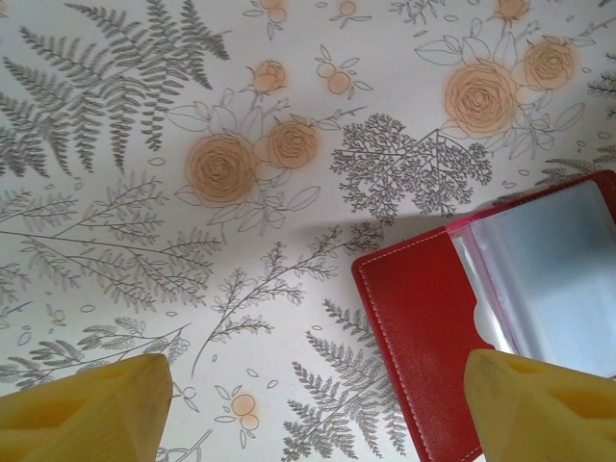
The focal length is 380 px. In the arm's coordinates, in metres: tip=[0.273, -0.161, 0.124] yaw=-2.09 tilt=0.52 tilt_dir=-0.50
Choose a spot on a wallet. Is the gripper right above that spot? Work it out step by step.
Wallet: at (523, 269)
Spot straight below the gripper: (319, 309)
Gap right in the image ~ 0.110 m
Gap up in the image ~ 0.020 m
Image right, in the arm's axes = (cos(yaw), sin(yaw)) = (cos(-2.09), sin(-2.09)) = (-0.496, -0.868)
Image up, in the arm's axes = (-sin(yaw), cos(yaw)) = (0.868, -0.496)
Move = gap right * image right + gap up * image up = 0.110 * (-0.496, -0.868) + 0.020 * (0.868, -0.496) = (-0.037, -0.105) m
New position = tip + move = (0.273, -0.161) + (-0.037, -0.105) = (0.236, -0.266) m
Length of the move = sqrt((-0.037)**2 + (-0.105)**2) = 0.111 m
Lined up (within 0.02 m)? 0.111 >= 0.02, so no
